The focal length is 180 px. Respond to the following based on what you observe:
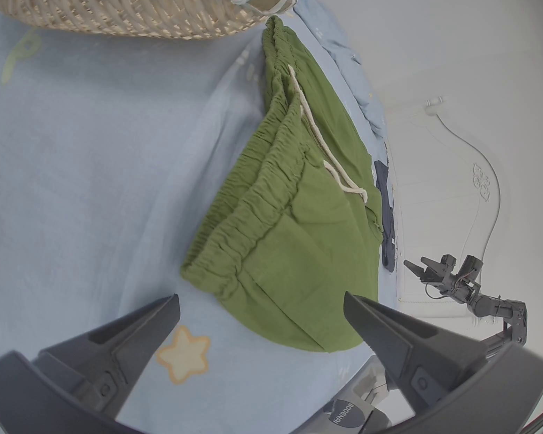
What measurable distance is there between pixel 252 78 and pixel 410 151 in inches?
50.00

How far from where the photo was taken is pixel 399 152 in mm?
1024

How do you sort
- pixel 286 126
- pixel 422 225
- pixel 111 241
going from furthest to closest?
pixel 422 225, pixel 286 126, pixel 111 241

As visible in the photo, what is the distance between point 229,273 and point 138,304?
0.177 ft

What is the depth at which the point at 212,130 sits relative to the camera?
0.390 ft

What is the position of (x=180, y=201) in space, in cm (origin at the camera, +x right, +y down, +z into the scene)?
(-5.4, -0.9, 9.9)

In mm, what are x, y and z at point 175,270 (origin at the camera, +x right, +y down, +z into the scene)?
(-54, 31, 92)

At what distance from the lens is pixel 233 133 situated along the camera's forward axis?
0.134 m

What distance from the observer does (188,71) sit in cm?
10.4

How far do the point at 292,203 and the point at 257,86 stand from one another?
0.445ft

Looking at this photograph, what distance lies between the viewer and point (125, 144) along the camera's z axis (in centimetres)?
7.6

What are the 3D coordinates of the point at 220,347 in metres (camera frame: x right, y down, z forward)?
(-0.034, 0.089, 0.105)

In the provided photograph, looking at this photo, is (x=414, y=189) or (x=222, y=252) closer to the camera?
(x=222, y=252)

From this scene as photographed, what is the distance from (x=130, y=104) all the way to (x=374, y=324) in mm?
172

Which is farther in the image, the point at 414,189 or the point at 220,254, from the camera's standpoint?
the point at 414,189

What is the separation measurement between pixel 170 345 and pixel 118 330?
4.9 centimetres

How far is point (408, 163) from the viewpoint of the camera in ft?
3.168

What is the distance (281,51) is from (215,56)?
84 millimetres

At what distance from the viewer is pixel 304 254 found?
12.5 centimetres

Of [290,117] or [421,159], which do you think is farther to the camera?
[421,159]

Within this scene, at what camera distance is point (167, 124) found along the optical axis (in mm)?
94

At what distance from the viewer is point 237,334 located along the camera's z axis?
4.60 inches

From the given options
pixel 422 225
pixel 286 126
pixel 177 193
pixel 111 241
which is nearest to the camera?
pixel 111 241
